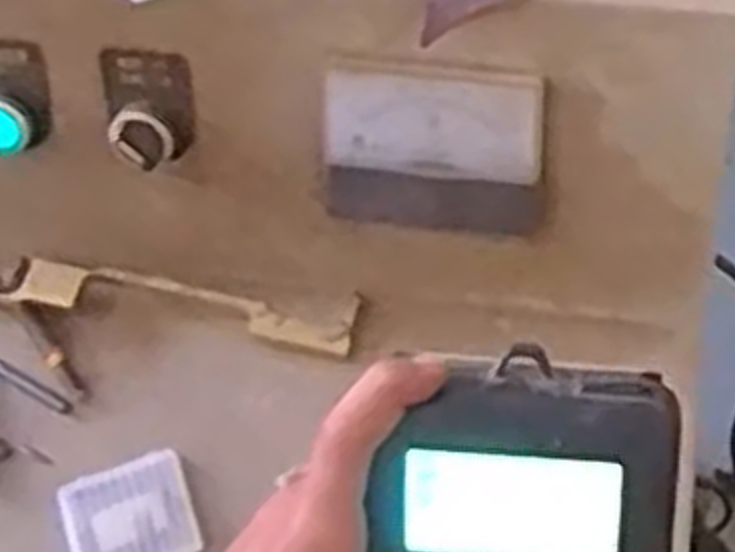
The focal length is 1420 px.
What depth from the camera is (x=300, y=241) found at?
719 millimetres

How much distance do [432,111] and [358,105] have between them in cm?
3.4

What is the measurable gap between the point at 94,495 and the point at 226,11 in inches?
9.00

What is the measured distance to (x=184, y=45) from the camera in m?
0.669

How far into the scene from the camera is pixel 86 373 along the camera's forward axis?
2.387 feet

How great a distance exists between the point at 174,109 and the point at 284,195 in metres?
0.065

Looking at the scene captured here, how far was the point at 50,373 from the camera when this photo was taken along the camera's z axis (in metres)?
0.730

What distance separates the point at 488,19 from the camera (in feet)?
2.014

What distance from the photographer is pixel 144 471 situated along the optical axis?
27.10 inches

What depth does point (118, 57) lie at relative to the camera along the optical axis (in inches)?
26.64

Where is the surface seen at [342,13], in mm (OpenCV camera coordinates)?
(-10, -118, 651)

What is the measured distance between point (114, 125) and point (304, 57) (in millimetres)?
94

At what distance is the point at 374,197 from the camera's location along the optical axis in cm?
67.9

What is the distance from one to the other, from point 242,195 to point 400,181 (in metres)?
0.085

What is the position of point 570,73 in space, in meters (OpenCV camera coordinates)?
(0.090, -0.090, 0.626)

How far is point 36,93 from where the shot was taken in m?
0.706

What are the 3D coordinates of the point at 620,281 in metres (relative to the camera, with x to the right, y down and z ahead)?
(0.123, 0.003, 0.688)

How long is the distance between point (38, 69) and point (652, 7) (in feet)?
0.944
